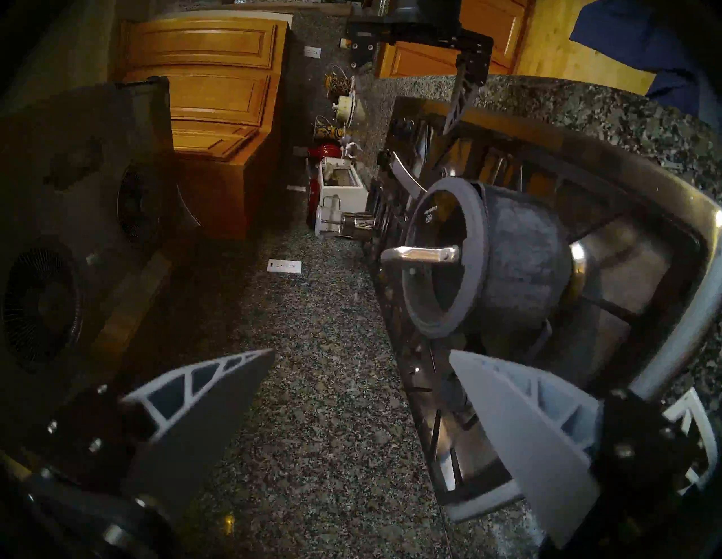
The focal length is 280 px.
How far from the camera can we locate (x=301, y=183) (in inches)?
64.68

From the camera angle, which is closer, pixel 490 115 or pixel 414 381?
pixel 490 115

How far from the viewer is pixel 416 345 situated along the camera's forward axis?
0.521 metres

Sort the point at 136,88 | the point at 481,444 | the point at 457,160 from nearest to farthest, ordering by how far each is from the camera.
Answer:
the point at 481,444 → the point at 457,160 → the point at 136,88

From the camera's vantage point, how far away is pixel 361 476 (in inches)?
17.95

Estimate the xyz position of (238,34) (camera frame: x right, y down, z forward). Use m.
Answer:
(-0.701, -1.418, 1.305)

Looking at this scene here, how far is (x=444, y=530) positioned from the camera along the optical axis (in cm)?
39.7

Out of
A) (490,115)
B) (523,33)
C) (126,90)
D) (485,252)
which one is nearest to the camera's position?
(485,252)

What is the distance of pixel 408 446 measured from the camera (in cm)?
51.8

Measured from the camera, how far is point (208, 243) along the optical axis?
0.941 meters

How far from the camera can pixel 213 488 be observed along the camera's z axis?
15.19 inches

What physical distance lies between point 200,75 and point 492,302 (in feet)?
6.334

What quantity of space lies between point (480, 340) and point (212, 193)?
931mm

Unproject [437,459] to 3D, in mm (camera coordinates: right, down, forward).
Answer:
(123, 284, 407)

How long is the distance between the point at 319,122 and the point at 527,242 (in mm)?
2070

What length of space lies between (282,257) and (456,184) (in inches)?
32.24

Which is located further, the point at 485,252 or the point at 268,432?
the point at 268,432

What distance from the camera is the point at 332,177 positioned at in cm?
114.8

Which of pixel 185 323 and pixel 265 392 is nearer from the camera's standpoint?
pixel 265 392

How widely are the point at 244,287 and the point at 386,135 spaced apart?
661mm

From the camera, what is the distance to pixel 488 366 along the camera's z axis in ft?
0.297

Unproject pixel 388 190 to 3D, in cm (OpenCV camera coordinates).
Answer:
(8.2, -25.8, 77.4)

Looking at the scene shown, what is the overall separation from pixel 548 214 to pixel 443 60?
5.133ft
